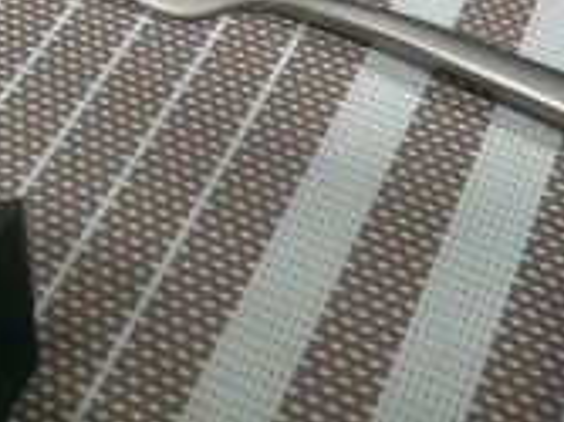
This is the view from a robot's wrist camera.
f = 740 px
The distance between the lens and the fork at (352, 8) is 5in.
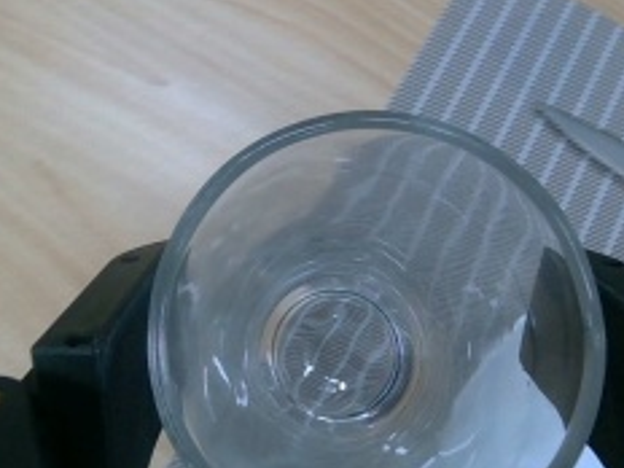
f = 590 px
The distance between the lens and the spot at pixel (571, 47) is 11in.
